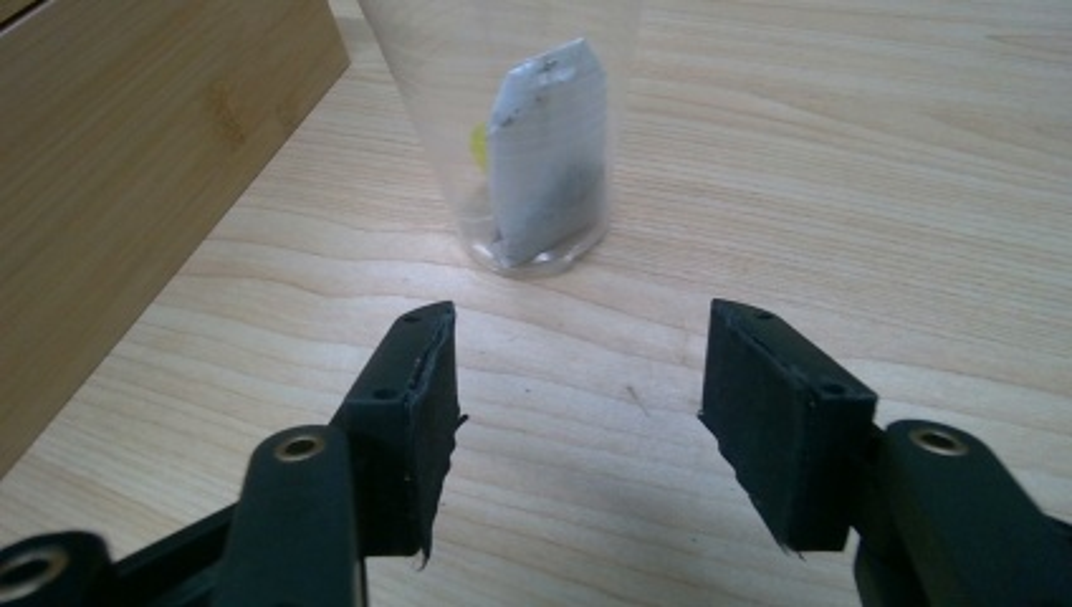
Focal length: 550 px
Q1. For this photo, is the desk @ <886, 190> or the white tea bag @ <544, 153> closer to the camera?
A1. white tea bag

